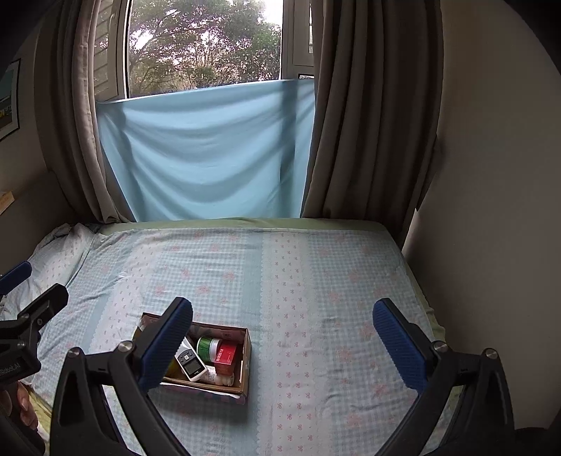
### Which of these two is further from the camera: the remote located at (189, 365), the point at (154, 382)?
remote located at (189, 365)

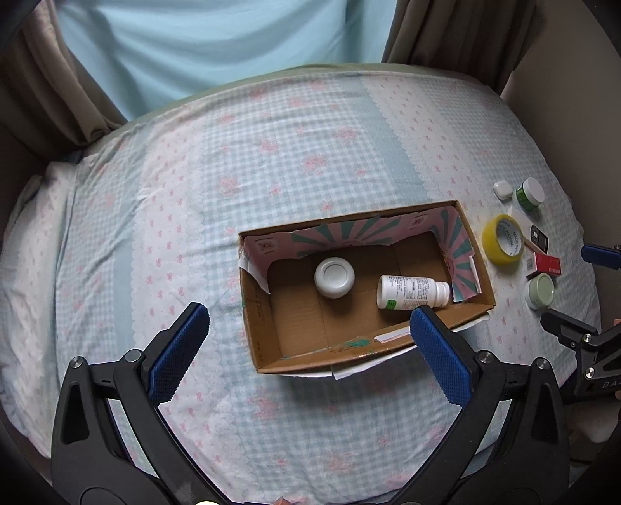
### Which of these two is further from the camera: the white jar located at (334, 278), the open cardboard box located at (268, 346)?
white jar

